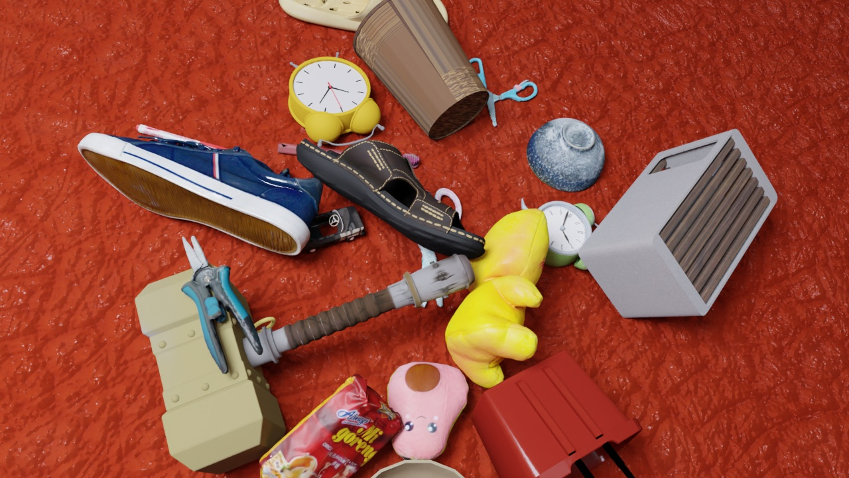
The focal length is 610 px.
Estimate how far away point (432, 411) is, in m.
0.636
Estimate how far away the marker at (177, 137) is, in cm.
78.8
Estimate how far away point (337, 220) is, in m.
0.731
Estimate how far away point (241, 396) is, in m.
0.580
